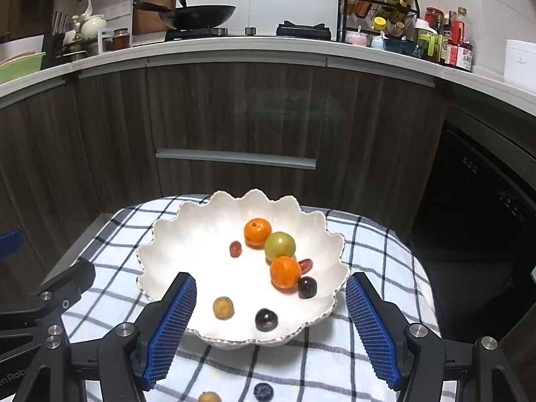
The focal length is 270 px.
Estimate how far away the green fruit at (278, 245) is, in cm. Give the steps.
Real size ≈ 4.6 cm
Edge pixels: (264, 249), (294, 241)
Size in pixels = √((294 − 264)² + (249 − 241)²) = 31 px
Distance = focal length × real size / size in pixels = 270 × 4.6 / 31 = 40.1 cm
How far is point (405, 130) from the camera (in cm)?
77.7
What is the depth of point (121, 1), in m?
1.030
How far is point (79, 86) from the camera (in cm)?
80.1
